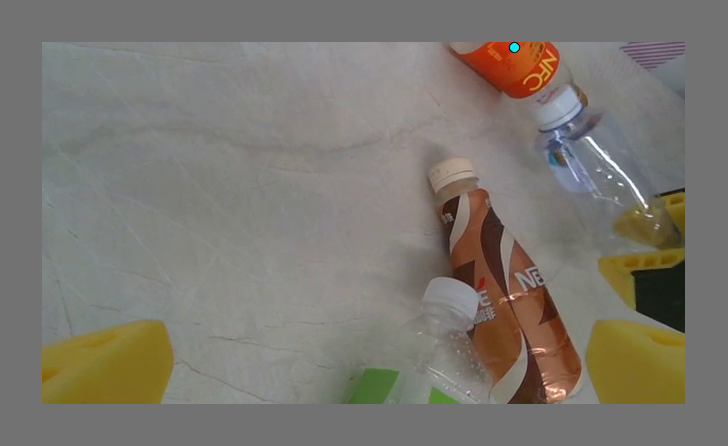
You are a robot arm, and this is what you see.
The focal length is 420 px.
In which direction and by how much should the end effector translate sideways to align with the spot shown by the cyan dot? 0.112 m right.
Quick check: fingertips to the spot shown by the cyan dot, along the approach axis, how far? 0.281 m.
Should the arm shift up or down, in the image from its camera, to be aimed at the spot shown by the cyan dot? Up.
